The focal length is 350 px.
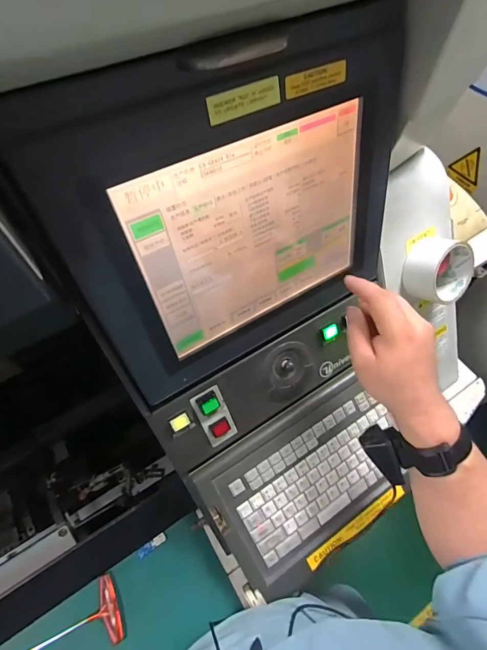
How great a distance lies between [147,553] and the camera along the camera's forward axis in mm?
520

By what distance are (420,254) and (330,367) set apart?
0.202 meters

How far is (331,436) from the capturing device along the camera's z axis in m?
0.501

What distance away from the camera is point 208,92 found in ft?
0.810

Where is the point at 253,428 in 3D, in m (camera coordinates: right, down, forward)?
(0.014, 0.138, 0.464)

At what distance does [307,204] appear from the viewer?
1.180 ft

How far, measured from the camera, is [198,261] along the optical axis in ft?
1.064

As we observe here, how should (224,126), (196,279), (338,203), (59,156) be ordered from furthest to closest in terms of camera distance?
(338,203) > (196,279) > (224,126) > (59,156)

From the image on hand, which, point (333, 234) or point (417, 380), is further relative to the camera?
point (333, 234)

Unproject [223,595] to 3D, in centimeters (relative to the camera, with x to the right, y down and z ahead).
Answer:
(-2.8, 38.8, 49.9)

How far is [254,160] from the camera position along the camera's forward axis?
0.985ft

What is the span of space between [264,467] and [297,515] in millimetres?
84

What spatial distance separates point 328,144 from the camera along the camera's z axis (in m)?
0.332

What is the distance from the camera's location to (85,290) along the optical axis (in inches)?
10.87

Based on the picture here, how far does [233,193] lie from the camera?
0.307 meters

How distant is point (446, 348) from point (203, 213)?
52.9 cm

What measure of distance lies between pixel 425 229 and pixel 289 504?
17.30 inches

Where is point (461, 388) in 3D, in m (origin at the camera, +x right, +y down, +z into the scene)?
(0.419, 0.122, 0.668)

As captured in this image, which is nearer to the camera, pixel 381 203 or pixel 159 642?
pixel 381 203

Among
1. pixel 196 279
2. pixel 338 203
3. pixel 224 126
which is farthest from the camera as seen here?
pixel 338 203

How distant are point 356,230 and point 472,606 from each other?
1.224 feet

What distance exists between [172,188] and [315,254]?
0.193 meters
